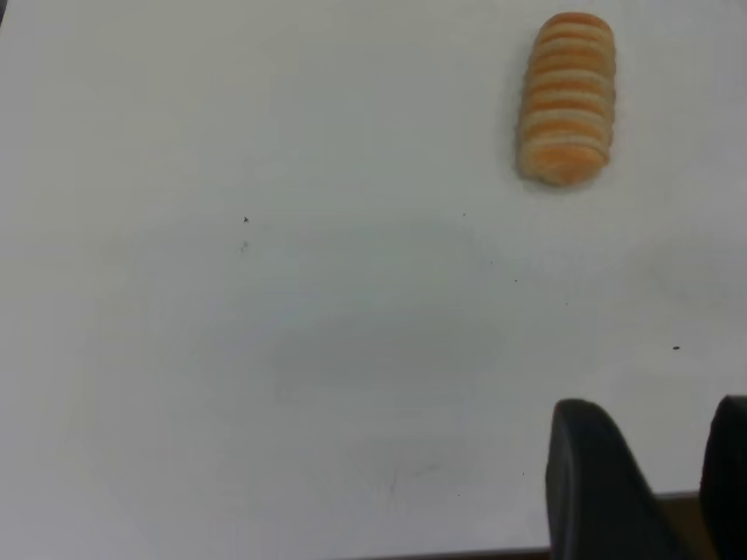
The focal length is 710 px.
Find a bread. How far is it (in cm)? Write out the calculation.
Location: (567, 98)
Endpoints: (522, 93), (613, 105)
Span in the image = sqrt((613 - 522)^2 + (105 - 93)^2) = 92 px
True span: about 6.4 cm
Distance = focal length * true span / span in the image = 710 * 6.4 / 92 = 49.4 cm
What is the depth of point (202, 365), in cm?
45.8
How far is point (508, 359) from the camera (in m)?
0.453
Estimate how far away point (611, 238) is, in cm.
49.1
